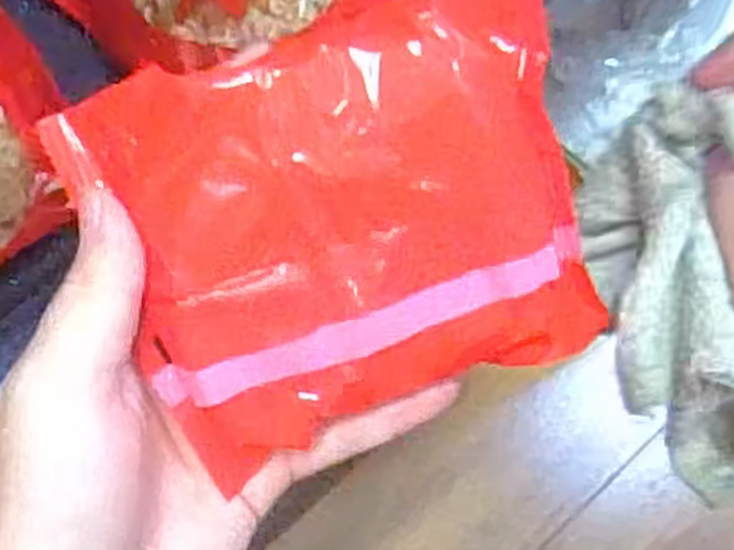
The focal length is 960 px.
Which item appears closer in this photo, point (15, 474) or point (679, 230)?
point (15, 474)

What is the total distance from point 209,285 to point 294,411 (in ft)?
0.149

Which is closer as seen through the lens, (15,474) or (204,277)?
(15,474)

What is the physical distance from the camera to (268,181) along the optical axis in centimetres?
23.8

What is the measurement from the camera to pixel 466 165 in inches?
9.94

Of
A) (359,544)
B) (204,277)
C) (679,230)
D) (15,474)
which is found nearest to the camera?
(15,474)

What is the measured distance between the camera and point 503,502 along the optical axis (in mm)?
835

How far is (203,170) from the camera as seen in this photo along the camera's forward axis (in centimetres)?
23.7

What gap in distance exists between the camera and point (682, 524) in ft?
2.627

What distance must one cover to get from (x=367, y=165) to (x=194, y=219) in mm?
45

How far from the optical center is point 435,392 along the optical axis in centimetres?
27.9

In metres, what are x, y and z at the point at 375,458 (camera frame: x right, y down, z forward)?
(0.007, 0.160, 0.824)

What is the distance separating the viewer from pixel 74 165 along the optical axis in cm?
24.8

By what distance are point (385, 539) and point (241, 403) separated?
0.596 metres

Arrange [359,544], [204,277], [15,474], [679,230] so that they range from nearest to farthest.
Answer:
[15,474], [204,277], [679,230], [359,544]

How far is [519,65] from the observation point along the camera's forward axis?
254 mm

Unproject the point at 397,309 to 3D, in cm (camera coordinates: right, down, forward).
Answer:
(0.8, 0.9, 25.3)

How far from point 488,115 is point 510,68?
0.013 meters

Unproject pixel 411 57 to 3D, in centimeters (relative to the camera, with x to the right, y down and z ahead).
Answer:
(1.1, -5.3, 24.3)

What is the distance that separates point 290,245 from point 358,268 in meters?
0.019

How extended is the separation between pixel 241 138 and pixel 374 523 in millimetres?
637

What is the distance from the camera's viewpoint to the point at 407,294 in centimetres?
25.3

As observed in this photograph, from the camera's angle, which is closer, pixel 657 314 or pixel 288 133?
pixel 288 133
